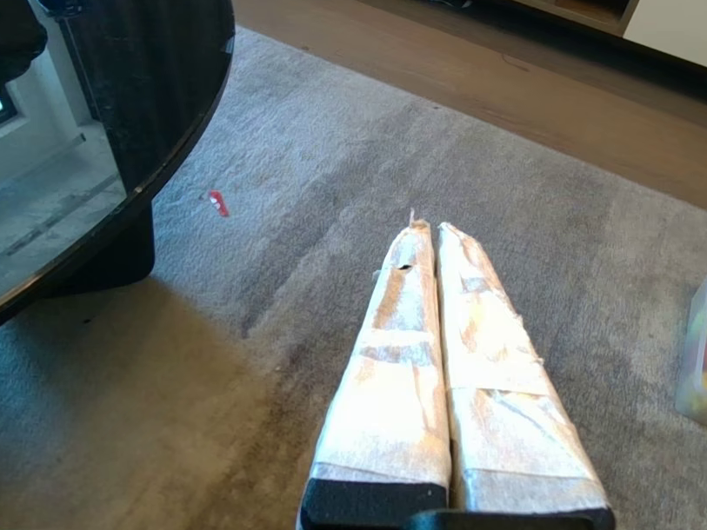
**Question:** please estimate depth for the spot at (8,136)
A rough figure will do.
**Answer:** The spot at (8,136) sits about 0.45 m away.

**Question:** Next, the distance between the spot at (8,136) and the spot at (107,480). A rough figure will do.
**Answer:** 0.44 m or so.

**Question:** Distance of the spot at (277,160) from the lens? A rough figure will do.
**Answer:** It's about 1.10 m away.

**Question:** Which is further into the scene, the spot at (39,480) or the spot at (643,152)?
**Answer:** The spot at (643,152) is more distant.

